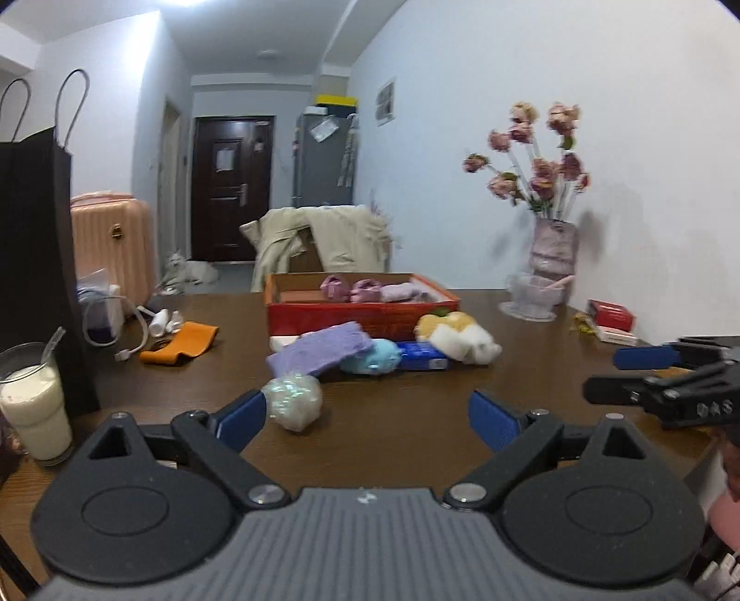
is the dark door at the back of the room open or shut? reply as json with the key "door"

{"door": "shut"}

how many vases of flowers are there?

there is one vase of flowers.

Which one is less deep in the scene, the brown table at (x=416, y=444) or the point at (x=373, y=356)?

brown table

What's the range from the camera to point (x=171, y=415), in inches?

13.3

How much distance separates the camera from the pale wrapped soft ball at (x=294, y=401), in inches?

13.1

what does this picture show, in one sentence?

a robot gripper's view over a brown table with soft items, an open-topped box, a glass and a vase of flowers, in a room with white walls.

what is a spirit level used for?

it's used to check whether a surface is perfectly horizontal or vertical.

